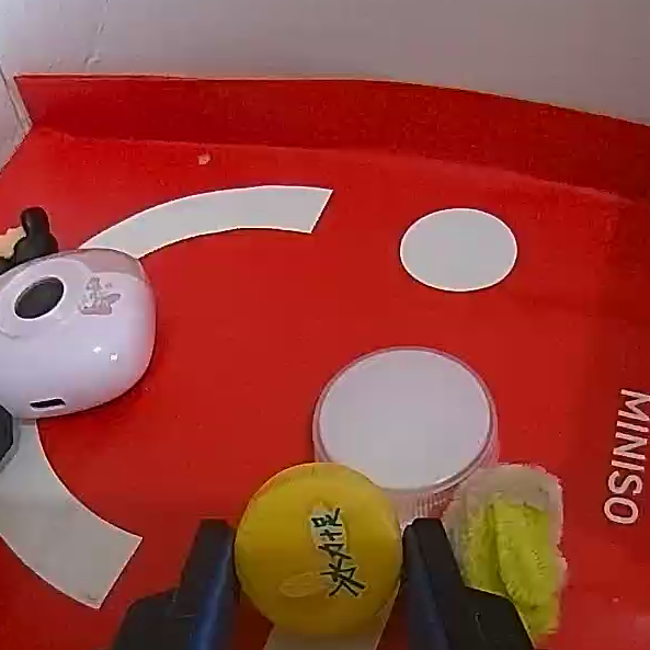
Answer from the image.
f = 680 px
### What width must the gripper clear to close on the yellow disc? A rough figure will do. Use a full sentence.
For the yellow disc, the width is 28 millimetres.

